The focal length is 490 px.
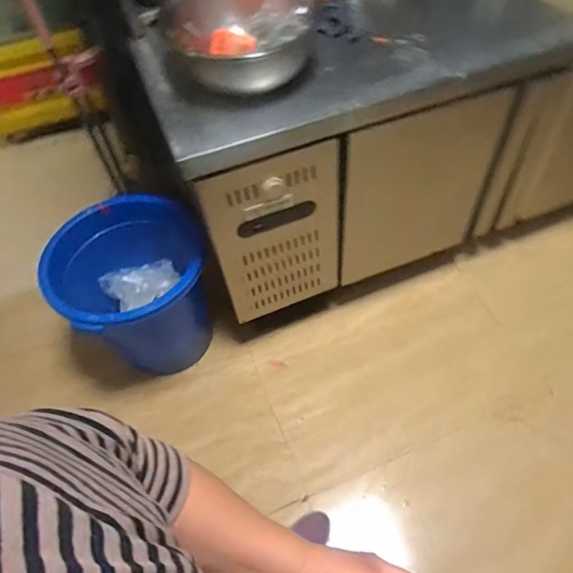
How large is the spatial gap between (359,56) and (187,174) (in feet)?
1.644

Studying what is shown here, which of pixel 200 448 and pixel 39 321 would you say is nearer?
pixel 200 448

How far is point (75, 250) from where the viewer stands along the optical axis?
1.450 m

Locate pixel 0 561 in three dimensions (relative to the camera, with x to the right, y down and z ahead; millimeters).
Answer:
(-83, 81, 142)

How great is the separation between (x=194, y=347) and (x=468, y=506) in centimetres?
99.0

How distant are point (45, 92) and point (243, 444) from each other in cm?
183.9

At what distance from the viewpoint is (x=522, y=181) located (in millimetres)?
1553

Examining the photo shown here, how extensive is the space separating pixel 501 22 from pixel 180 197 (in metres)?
1.082

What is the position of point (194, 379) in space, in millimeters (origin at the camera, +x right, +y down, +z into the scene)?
(-302, 310, 1615)

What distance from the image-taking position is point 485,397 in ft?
4.846

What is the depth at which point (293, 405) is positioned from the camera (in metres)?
1.557

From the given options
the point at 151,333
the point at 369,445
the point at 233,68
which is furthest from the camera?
the point at 151,333

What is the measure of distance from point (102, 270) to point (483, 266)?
135.3 centimetres

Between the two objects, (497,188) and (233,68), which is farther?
(497,188)

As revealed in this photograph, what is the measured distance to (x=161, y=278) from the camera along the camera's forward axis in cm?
163.1

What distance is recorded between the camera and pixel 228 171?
1067 millimetres

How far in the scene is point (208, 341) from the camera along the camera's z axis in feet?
5.420

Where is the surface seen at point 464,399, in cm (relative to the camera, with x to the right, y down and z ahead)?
(56.5, 35.8, 148.1)

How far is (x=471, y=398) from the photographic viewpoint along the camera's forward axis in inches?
58.19

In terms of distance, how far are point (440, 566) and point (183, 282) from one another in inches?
41.80

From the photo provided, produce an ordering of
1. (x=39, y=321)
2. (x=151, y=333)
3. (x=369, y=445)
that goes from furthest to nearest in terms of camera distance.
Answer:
(x=39, y=321) > (x=151, y=333) > (x=369, y=445)

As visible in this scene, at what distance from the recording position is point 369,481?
1.400m

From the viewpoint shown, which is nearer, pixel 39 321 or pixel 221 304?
pixel 221 304
